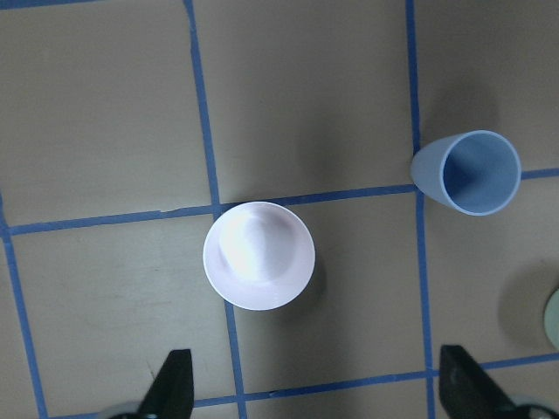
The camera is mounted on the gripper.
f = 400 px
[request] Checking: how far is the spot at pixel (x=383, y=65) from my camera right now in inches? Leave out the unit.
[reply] 17.8
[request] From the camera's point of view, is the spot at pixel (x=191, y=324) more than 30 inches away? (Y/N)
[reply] N
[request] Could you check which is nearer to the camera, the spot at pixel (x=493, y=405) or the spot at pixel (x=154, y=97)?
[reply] spot at pixel (x=493, y=405)
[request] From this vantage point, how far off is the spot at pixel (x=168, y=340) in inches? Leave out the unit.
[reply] 18.9
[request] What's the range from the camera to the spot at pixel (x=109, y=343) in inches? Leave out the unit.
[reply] 18.8
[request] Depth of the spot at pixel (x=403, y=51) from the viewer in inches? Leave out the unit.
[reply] 17.8
